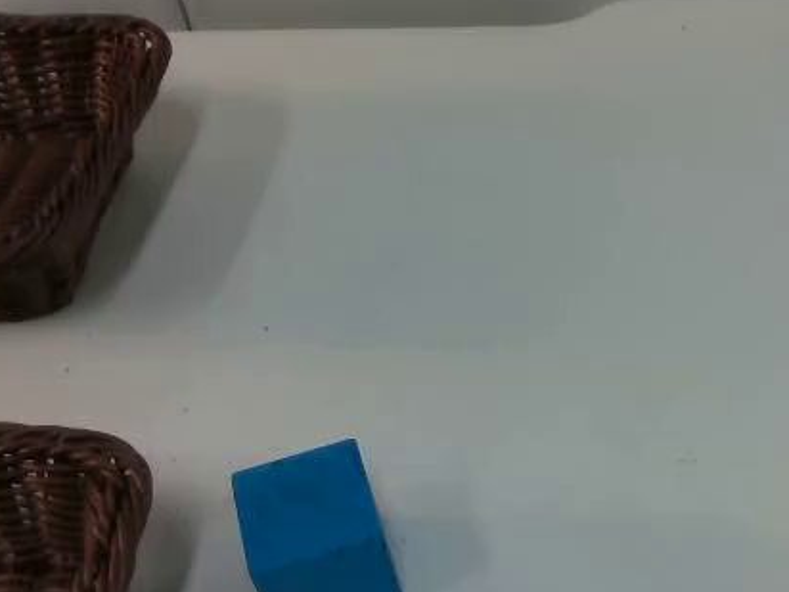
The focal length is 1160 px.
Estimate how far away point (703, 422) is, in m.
0.503
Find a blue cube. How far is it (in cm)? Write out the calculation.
Location: (316, 541)
Edge pixels: (246, 562), (382, 520)
Apparent size = √((382 - 246)² + (562 - 520)²) = 142 px
True size ≈ 4.9 cm
Distance = focal length · true size / apparent size = 1160 · 4.9 / 142 = 40.0 cm
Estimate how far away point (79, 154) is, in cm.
55.0
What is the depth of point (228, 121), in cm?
67.2
